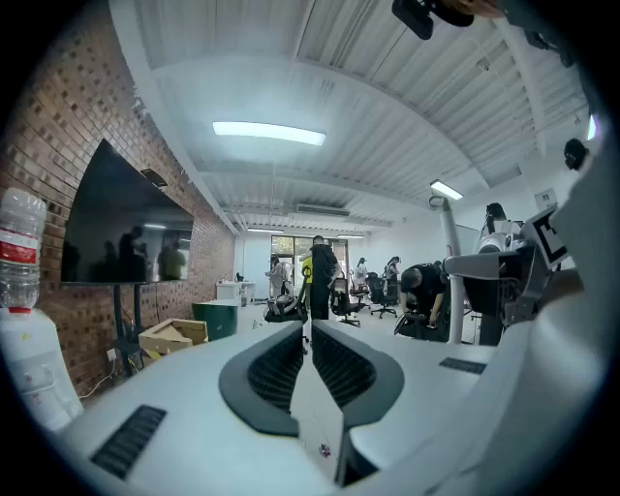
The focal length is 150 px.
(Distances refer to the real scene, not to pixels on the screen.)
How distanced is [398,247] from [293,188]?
429.2 centimetres

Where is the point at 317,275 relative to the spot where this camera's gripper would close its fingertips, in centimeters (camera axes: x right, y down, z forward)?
(8.8, 44.3, 197.1)

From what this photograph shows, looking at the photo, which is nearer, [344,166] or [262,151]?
[262,151]

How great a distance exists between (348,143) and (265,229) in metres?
3.994

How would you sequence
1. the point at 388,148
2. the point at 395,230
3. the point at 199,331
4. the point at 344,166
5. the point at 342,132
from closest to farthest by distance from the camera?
the point at 199,331
the point at 342,132
the point at 388,148
the point at 344,166
the point at 395,230

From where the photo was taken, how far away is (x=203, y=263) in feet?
8.892

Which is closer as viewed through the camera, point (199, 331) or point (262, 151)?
point (199, 331)

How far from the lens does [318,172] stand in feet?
8.978

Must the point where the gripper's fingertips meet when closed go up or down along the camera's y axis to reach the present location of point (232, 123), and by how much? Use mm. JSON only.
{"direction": "up", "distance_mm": 1288}

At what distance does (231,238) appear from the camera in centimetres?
484.9

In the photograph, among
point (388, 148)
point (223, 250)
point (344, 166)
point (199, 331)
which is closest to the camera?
point (199, 331)

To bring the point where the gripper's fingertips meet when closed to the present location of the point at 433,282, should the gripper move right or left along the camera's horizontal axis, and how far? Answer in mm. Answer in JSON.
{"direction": "right", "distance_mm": 1593}

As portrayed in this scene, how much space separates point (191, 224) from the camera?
1.433 meters

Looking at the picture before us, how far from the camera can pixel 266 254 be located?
543.2 centimetres

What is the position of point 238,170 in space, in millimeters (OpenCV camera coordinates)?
(-1310, -1290, 2351)

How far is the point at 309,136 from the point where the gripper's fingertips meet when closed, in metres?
1.798

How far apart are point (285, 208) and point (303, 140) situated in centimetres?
262.9

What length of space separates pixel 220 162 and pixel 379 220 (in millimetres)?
5310

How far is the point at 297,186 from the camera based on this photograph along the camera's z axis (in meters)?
3.221

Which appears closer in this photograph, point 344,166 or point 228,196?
point 344,166

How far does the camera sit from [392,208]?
4.260 meters

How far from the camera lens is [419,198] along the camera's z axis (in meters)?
3.530

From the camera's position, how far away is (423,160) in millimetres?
2116

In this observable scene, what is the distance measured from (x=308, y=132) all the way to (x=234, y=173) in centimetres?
167.8

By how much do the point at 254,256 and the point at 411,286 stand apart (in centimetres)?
503.5

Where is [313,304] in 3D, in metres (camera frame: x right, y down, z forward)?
(0.041, 0.946, 2.071)

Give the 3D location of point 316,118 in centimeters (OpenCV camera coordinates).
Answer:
(7.4, -161.1, 157.3)
